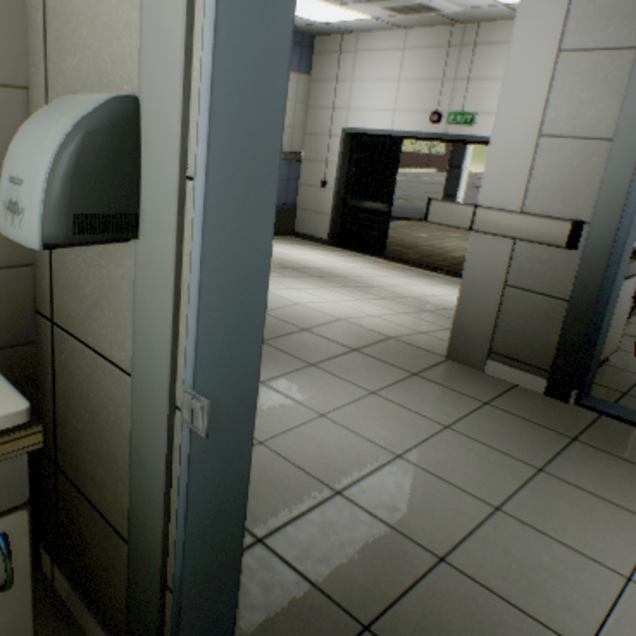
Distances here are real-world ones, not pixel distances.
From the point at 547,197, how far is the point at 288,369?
197cm

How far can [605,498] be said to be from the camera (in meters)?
2.89

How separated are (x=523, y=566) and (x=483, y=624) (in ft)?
1.30

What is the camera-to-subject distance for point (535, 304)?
392 cm

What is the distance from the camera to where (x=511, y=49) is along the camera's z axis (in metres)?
3.69

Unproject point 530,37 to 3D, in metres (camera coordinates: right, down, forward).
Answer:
(1.26, -1.74, 3.61)

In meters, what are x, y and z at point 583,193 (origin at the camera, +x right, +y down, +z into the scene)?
(1.55, -0.76, 3.63)

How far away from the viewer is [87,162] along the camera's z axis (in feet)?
3.22

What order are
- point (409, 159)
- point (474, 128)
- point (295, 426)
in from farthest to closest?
point (409, 159), point (474, 128), point (295, 426)

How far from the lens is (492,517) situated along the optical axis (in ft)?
8.52

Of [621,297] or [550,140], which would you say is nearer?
[550,140]

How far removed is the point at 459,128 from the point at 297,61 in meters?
3.41

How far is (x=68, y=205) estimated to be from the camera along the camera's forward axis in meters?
0.98

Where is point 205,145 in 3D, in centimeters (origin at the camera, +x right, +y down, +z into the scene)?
(-21, -32, 97)

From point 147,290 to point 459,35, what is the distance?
9.27 metres

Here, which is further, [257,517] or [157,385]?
[257,517]

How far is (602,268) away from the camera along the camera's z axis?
3618 millimetres

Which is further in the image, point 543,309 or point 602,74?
point 543,309

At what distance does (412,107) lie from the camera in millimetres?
9607

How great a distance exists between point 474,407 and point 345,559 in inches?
67.4

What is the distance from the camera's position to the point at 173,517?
1.25 meters

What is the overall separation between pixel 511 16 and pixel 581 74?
556 centimetres

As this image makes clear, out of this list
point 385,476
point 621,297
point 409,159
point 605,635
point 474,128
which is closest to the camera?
point 605,635
